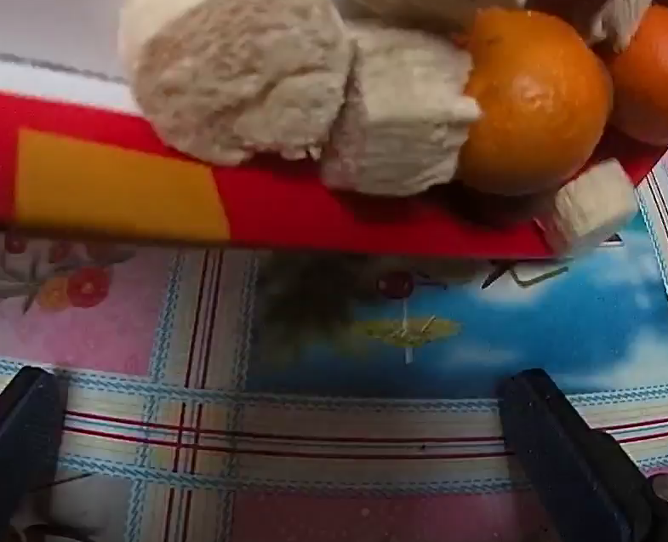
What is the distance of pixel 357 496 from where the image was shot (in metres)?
0.105

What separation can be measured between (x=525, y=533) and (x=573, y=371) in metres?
0.043

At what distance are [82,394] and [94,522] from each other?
0.031m

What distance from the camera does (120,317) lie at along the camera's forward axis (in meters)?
0.121

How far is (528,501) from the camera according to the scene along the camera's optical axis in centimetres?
10.6

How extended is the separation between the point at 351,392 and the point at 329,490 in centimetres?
2.3

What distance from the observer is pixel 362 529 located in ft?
0.332

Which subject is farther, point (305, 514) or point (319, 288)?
point (319, 288)

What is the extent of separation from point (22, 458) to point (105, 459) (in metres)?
0.021

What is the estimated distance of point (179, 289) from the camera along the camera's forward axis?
0.127 metres

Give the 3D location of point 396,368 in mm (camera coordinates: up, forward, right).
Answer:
(-23, 121, 15)

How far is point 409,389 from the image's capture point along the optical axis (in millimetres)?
119

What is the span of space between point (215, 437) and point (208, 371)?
0.052ft

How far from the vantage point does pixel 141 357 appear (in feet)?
0.381

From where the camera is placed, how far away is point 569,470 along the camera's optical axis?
84mm

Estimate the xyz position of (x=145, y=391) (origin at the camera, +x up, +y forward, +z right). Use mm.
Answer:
(-28, 112, -42)

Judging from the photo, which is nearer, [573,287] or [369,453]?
[369,453]

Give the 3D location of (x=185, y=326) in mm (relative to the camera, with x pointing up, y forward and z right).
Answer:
(-14, 122, -35)

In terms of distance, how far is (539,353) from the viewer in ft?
0.413

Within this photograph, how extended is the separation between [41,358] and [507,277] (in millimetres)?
122

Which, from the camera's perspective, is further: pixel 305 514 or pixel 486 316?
pixel 486 316
